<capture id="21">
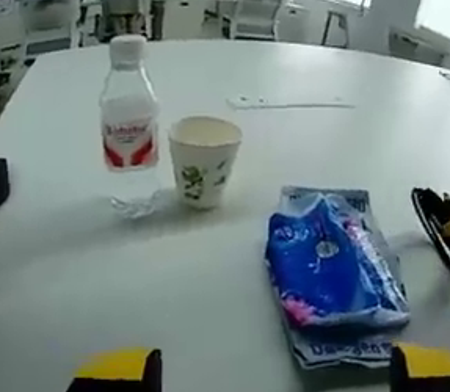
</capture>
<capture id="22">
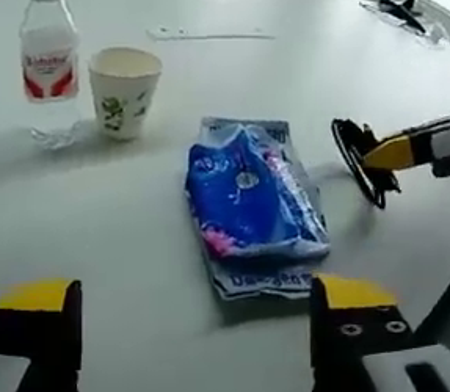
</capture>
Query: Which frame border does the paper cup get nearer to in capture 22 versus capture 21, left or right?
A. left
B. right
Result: A
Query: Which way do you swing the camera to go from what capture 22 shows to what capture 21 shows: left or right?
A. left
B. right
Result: A
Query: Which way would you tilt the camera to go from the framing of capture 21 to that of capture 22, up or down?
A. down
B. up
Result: A
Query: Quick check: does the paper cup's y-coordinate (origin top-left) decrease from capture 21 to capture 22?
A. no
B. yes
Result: B
